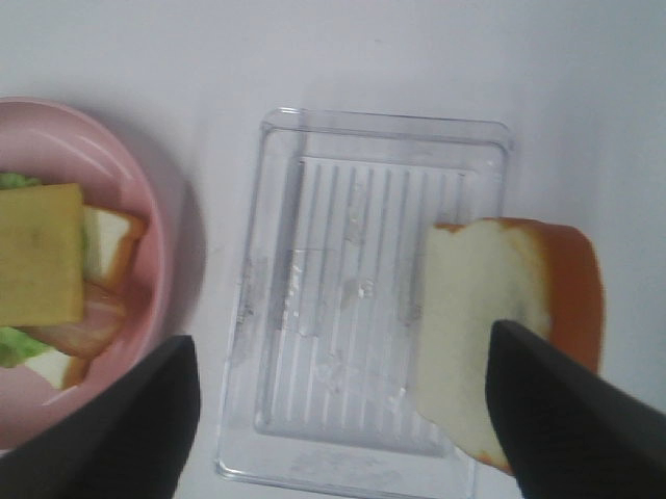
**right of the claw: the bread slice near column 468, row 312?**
yes

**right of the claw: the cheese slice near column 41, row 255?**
no

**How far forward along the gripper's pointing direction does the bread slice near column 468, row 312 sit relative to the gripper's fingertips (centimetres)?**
10.3 cm along the approach axis.

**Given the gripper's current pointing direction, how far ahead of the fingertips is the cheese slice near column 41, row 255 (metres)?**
About 0.179 m, forward only.

